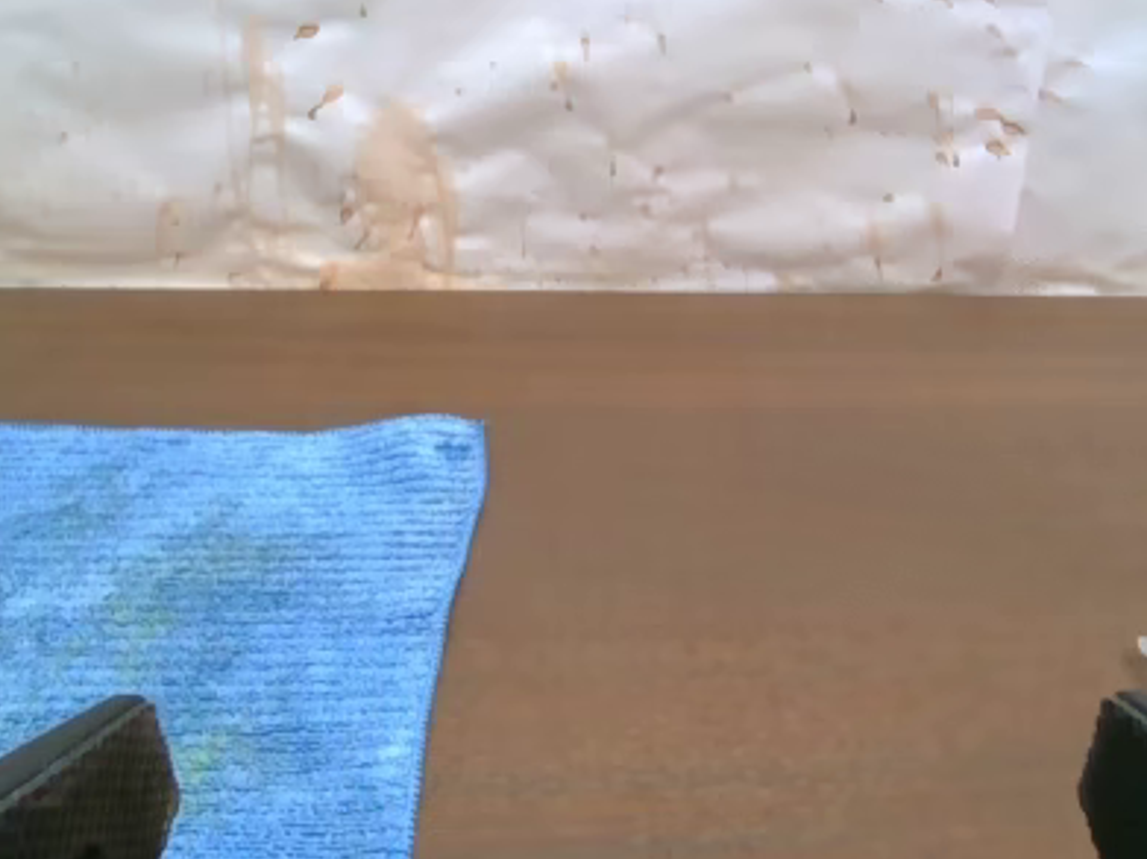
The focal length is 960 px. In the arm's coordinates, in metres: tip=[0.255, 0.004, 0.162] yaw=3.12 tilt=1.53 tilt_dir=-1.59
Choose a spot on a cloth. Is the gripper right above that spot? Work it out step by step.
Cloth: at (71, 640)
Where the gripper would land: below the image
Offset right in the image ~ -0.199 m
Offset up in the image ~ 0.175 m
Image right, in the arm's axes = (cos(yaw), sin(yaw)) = (cos(3.12), sin(3.12)) = (-1.000, 0.022)
Image up, in the arm's axes = (-sin(yaw), cos(yaw)) = (-0.022, -1.000)
Move = offset right * image right + offset up * image up = -0.199 * (-1.000, 0.022) + 0.175 * (-0.022, -1.000) = (0.195, -0.179) m
New position = tip + move = (0.255, 0.004) + (0.195, -0.179) = (0.450, -0.175) m
Distance to move = sqrt(0.195**2 + (-0.179)**2) = 0.265 m
Lined up (within 0.02 m)? 0.265 >= 0.02, so no
